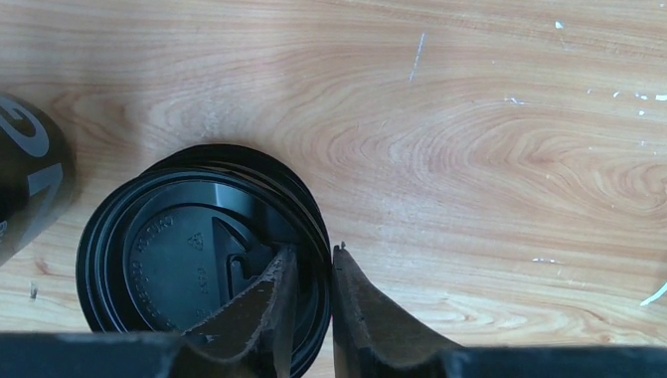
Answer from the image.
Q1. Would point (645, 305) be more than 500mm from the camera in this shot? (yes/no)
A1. No

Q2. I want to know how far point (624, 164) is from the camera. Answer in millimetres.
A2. 232

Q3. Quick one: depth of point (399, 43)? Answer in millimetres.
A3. 206

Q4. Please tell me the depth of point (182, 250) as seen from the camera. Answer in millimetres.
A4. 149

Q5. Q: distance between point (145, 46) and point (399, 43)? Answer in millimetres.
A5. 117

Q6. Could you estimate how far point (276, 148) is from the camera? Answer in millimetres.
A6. 209

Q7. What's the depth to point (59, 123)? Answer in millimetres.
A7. 194

